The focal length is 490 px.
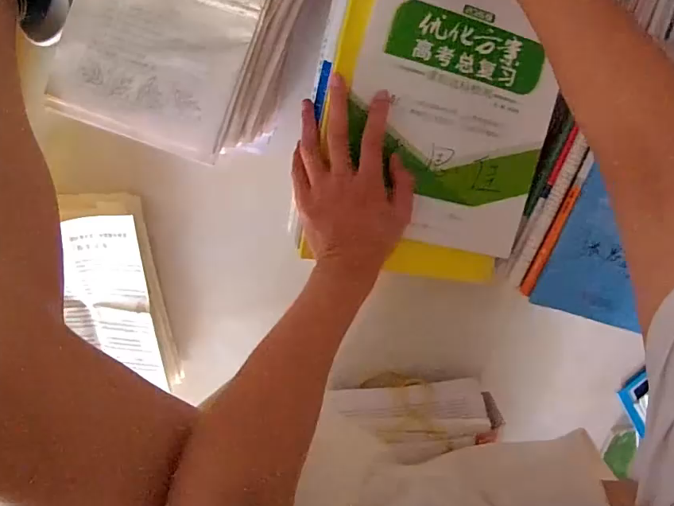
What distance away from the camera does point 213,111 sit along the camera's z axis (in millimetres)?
417

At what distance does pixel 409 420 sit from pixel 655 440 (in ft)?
1.234

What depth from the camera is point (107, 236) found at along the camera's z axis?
0.512 m

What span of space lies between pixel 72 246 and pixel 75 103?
17.6 cm

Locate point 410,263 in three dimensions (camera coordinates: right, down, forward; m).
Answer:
(0.075, 0.011, 0.496)

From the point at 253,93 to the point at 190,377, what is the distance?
36.9 centimetres

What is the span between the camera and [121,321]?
0.563 m

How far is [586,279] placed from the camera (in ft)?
1.657

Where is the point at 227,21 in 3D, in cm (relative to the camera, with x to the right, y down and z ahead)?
(-10.3, -19.9, 39.0)

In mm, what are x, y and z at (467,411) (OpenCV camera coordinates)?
(162, 208, 592)

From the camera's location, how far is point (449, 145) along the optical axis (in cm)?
46.3

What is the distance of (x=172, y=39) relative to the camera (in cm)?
39.5

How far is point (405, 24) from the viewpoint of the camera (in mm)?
424

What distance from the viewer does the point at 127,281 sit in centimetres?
53.5

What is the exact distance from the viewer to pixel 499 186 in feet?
1.582

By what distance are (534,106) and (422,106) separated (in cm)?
12.6

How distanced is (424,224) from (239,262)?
0.709 ft
